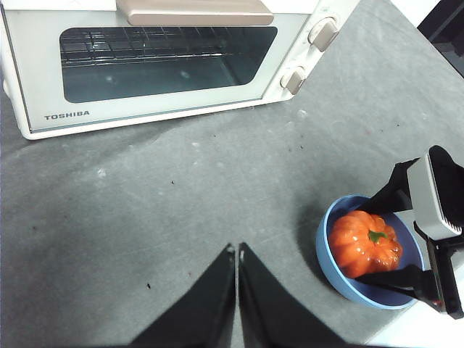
The lateral correction needed for the pumpkin is to the right.
Projected onto the approach axis, the distance from the fingertips to the pumpkin comes to 21.8 centimeters.
Compared with the jaws, the beige bar handle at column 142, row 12 is off to the left.
To grasp the blue bowl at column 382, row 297, the jaws have to slide right.
In the tool frame, the up-or-down offset from the tool line to the blue bowl is 19.3 centimeters down.
